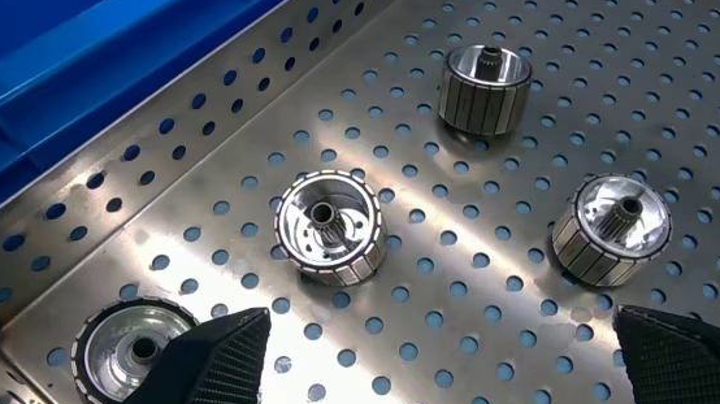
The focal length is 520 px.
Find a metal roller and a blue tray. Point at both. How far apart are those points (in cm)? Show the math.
Metal roller: at (615, 225), depth ≈ 18.7 cm
Blue tray: at (83, 31), depth ≈ 15.9 cm
Offset across the image ≈ 18.7 cm
Depth offset = 18.7 - 15.9 = 2.8 cm
Distance = √(offset across the image² + depth offset²) = √(18.7² + 2.8²) = 18.9 cm
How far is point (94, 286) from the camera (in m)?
0.19
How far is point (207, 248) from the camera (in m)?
0.20
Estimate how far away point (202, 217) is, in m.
0.21
